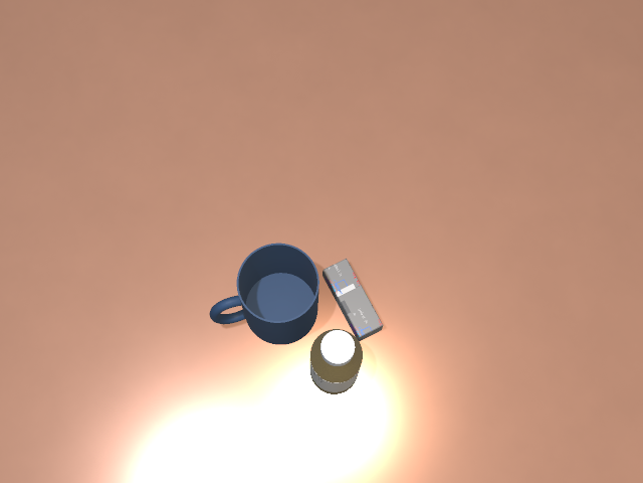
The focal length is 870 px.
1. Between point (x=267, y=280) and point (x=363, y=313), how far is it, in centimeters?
11
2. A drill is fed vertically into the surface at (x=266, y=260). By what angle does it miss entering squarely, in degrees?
90
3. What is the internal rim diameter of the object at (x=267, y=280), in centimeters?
7
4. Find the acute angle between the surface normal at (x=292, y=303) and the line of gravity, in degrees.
0
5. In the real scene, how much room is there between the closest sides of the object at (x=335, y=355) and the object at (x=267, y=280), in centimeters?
2
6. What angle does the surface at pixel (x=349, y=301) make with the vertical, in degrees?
90
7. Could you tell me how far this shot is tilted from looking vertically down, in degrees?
18
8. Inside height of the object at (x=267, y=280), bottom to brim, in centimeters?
9
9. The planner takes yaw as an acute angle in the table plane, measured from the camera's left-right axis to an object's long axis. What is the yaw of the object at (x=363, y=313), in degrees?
63
